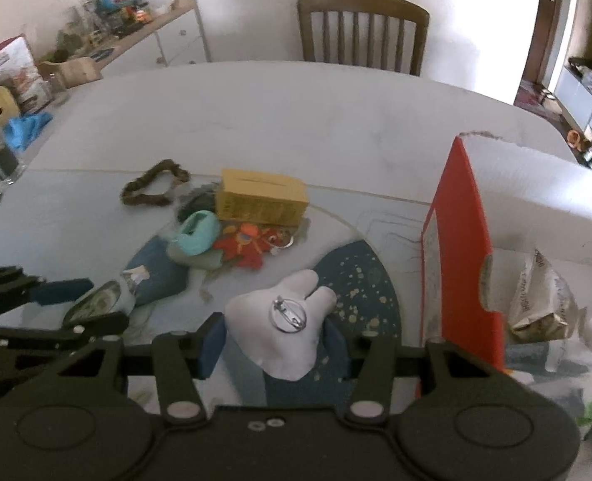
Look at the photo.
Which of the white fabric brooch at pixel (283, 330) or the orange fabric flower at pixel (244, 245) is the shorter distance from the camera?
the white fabric brooch
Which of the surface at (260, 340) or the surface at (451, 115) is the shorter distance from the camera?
the surface at (260, 340)
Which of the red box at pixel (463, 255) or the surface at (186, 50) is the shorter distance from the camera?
the red box at pixel (463, 255)
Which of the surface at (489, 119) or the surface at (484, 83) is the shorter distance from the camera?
the surface at (489, 119)
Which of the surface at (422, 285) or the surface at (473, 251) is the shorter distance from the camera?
the surface at (473, 251)
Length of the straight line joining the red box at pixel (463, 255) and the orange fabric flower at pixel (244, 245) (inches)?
approximately 6.3 inches
